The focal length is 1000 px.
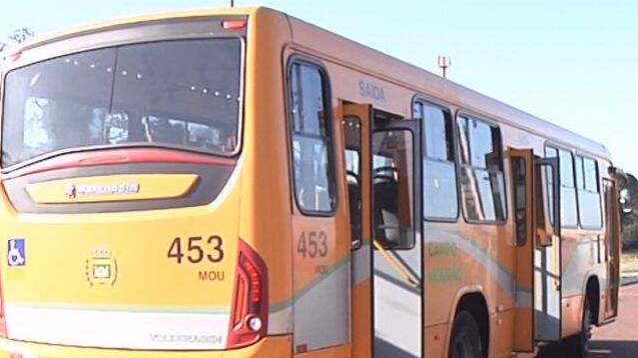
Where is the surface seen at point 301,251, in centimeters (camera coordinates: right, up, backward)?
(-12, -51, -704)

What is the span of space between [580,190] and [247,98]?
8.85 metres

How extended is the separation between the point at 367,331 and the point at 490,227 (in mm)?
3457

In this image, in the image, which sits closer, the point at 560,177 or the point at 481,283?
the point at 481,283

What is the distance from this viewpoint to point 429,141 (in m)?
9.34

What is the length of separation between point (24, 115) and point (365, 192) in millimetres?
2752

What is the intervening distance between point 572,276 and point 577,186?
4.73 feet

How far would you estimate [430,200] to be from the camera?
9082 mm

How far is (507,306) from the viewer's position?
11.3m

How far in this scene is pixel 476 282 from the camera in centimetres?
1014

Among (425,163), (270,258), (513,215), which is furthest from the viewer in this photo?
(513,215)

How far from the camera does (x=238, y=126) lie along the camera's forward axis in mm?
6894

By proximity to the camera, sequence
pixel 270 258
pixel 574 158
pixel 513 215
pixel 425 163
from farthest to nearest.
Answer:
1. pixel 574 158
2. pixel 513 215
3. pixel 425 163
4. pixel 270 258

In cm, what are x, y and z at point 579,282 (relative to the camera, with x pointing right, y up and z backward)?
(366, -146, -1420)

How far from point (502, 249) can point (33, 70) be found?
5.65 meters

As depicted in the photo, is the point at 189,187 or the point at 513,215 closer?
the point at 189,187

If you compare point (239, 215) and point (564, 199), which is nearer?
point (239, 215)

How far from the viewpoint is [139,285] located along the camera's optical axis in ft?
23.0

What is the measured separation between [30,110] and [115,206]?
127 centimetres

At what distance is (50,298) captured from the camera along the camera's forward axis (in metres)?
7.39

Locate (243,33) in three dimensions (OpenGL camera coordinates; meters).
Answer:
(-0.52, 1.01, -7.01)

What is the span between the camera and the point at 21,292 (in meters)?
7.57

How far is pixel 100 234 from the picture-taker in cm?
719
